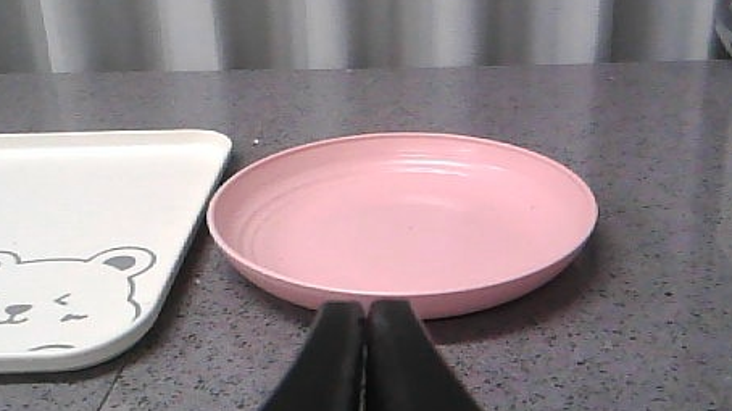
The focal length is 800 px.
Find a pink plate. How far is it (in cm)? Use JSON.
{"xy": [455, 224], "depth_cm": 42.4}
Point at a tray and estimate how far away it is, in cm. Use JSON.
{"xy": [15, 253], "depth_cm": 41.3}
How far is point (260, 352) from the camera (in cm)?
33.3
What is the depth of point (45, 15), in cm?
76.7
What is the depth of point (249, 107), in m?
0.66
